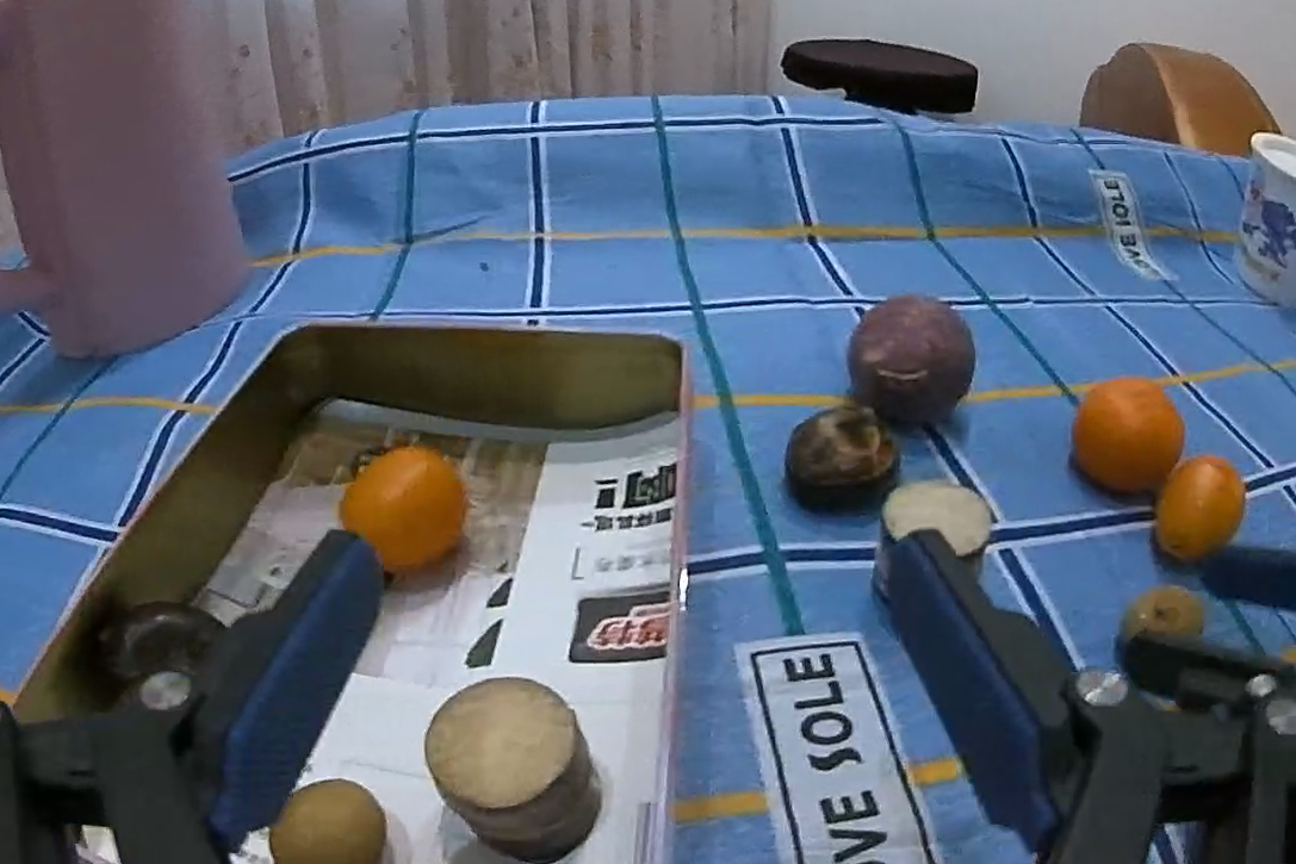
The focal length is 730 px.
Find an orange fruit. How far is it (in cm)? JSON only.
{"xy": [404, 509], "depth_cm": 19.6}
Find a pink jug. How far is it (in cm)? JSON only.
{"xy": [80, 149], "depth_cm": 27.6}
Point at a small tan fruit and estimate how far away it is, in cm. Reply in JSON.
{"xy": [327, 840], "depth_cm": 11.6}
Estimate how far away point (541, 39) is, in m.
1.482
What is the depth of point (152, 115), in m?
0.300
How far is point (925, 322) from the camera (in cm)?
25.2
